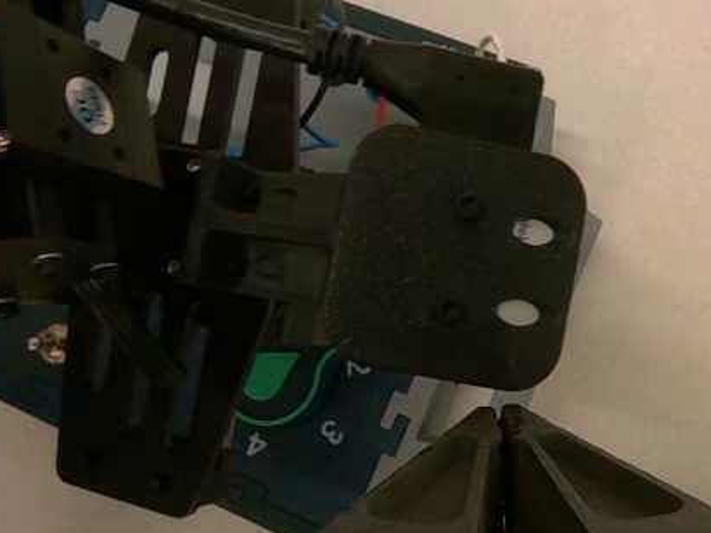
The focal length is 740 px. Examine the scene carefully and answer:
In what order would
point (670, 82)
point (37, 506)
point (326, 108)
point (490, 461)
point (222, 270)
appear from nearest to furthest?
point (490, 461) < point (222, 270) < point (326, 108) < point (670, 82) < point (37, 506)

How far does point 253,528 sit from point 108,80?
0.964 feet

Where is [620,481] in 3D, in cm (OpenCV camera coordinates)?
(3.5, 2.9, 9.3)

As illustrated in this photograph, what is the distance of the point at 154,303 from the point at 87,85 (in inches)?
2.79

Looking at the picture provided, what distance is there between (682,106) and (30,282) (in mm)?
339

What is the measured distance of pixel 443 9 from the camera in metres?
0.416

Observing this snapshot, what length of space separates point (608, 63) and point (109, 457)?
12.48 inches

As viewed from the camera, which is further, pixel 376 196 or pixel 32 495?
pixel 32 495

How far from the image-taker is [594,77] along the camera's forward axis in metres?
0.388

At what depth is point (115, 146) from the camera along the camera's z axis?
0.479ft

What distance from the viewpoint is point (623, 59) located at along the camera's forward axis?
38.6 cm

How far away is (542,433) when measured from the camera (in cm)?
11.6

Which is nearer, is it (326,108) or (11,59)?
(11,59)

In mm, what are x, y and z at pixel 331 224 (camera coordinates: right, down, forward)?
(-4, -9, 156)

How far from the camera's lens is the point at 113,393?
0.206 metres

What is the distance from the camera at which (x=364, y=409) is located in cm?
29.8

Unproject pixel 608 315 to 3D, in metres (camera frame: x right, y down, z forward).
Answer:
(0.130, 0.025, 0.364)

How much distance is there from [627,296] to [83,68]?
0.293m

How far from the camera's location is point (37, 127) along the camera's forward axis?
0.132 metres

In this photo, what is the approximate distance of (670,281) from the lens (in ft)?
1.179

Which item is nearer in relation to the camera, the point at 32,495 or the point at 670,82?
the point at 670,82

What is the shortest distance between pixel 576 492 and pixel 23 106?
10.7 cm

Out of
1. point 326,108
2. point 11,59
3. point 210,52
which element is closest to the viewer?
point 11,59
